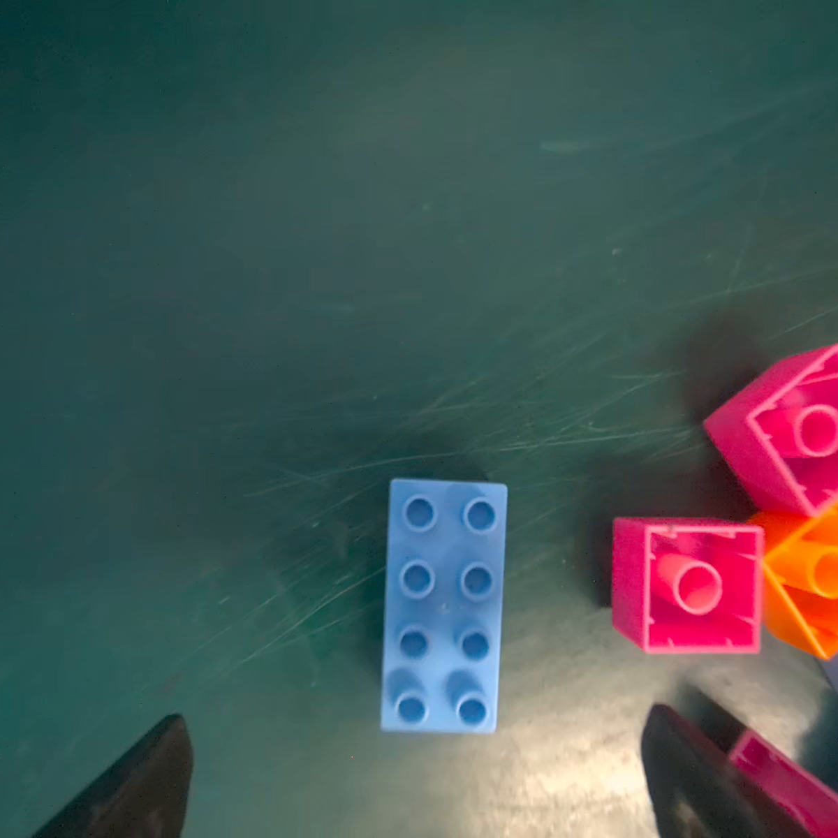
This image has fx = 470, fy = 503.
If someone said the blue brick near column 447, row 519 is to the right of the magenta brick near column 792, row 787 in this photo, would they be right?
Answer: no
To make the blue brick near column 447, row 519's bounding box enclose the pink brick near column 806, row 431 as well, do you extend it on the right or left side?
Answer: right
